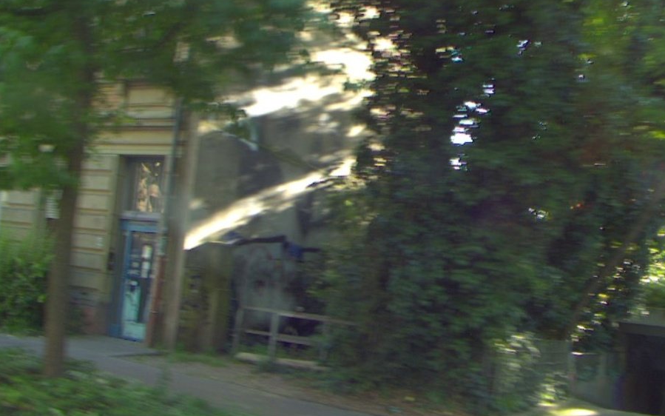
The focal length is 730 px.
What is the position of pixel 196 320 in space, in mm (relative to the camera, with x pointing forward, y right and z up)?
(14035, -2625, -2081)

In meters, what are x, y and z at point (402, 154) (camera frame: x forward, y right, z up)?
(10.80, 1.02, 0.73)

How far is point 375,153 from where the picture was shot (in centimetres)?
1138

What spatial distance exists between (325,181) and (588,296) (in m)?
6.73

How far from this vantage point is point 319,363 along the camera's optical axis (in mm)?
13018

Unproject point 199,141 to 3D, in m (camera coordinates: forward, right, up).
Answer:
(14.03, -2.47, 1.16)

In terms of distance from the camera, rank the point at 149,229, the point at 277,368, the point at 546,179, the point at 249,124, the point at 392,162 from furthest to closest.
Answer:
the point at 149,229 → the point at 277,368 → the point at 392,162 → the point at 546,179 → the point at 249,124

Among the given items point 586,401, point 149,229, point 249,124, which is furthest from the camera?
point 586,401

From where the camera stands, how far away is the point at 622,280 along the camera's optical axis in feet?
56.3

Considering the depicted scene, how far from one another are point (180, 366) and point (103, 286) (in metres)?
3.18

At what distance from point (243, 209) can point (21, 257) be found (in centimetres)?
431

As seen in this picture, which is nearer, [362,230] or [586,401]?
[362,230]

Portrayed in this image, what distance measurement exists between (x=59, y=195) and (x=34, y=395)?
182 cm

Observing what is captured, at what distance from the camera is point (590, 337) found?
1977 centimetres

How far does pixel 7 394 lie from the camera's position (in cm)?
657

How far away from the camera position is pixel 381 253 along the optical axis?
36.7 feet

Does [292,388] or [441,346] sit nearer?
[441,346]

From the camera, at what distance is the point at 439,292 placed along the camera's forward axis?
10.2 meters

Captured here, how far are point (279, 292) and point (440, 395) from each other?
6.56 m

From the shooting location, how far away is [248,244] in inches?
607

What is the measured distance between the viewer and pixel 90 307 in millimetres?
14666

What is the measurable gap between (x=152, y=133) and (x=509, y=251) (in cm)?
761

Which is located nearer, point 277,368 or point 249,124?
point 249,124
